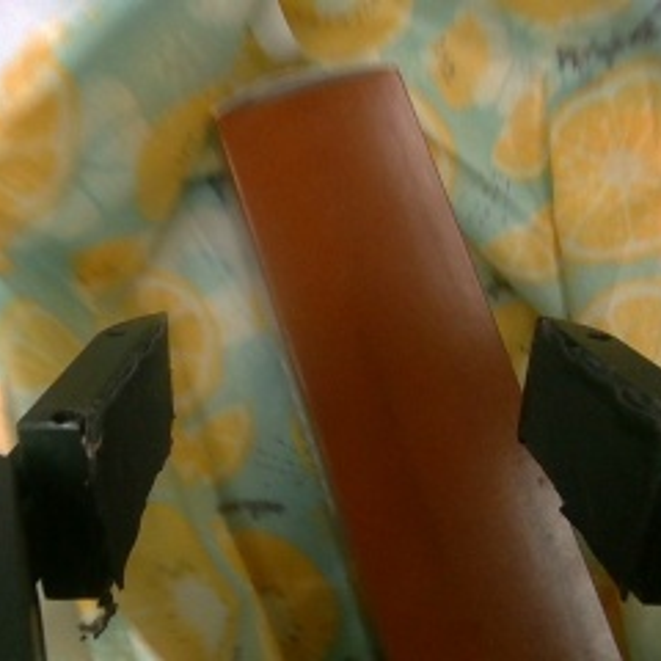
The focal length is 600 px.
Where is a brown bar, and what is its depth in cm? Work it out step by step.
Pixel: (469, 568)
Edges: (316, 421), (501, 351)
Size in pixels = √((501 − 316)² + (421 − 351)²) = 198 px
Real size ≈ 4.6 cm
Depth = focal length × real size ÷ size in pixels = 600 × 4.6 ÷ 198 = 13.9 cm
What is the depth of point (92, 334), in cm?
14.6
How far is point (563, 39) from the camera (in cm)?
16.4
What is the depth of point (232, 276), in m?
0.188
